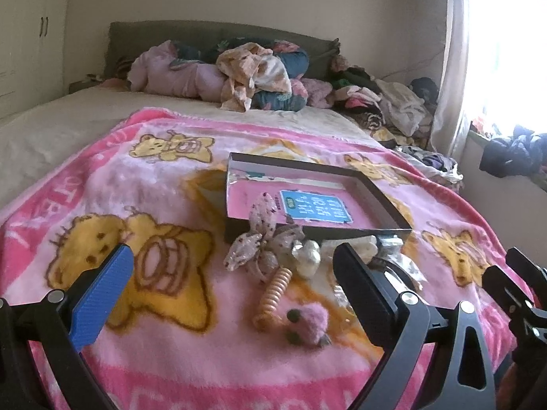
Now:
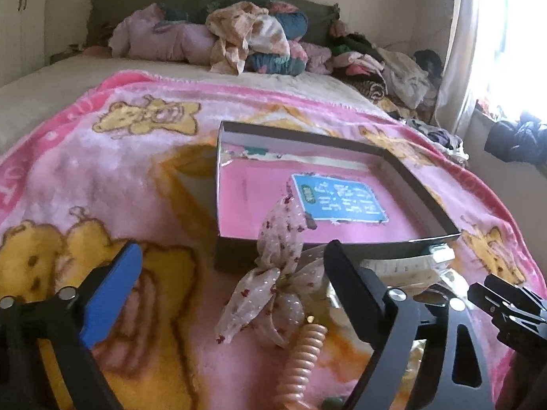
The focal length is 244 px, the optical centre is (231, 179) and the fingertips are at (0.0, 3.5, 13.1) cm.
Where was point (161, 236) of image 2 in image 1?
[190, 223]
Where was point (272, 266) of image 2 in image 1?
[257, 232]
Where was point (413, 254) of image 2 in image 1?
[359, 237]
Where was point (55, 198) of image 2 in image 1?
[111, 199]
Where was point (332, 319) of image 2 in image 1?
[297, 271]
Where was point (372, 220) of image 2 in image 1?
[339, 221]
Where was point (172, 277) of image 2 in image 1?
[197, 245]
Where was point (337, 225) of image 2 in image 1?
[309, 222]
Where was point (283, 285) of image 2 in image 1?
[264, 247]
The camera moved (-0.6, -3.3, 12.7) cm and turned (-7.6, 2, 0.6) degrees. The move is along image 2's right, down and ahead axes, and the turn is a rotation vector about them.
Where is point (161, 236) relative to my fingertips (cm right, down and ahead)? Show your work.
In image 1: (190, 223)
Lens distortion: small
Corrected for the turn = (190, 223) rotated by (7.6, -2, -0.6) degrees = (182, 191)
Parallax in y = 191 - 236 = -45 px
Pixels from centre = 191 - 179 = 12 px
Depth = (focal length × move down - pixels from centre × move ahead) / parallax = (244 × (-3.3) - 12 × 12.7) / (-45) = (-805.2 - 152.4) / (-45) = -957.6 / (-45) = 21.3 cm
Right of the camera ≈ -6.4 cm
Down from the camera ≈ 5.2 cm
From the fingertips = (right, down, depth) - fingertips = (-6.4, 5.2, 21.3) - (0.0, 3.5, 13.1) = (-6.4, 1.7, 8.2) cm
Would closing now pinch that exact spot? no
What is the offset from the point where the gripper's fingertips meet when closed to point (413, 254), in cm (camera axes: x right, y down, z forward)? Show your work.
In image 1: (359, 237)
Lens distortion: too large to triangulate
Depth by eye ≈ 19.1 cm
Right of the camera ≈ 18.8 cm
Down from the camera ≈ 7.8 cm
From the fingertips = (right, down, depth) - fingertips = (18.8, 7.8, 19.1) - (0.0, 3.5, 13.1) = (18.8, 4.3, 6.0) cm
Would closing now pinch that exact spot? no
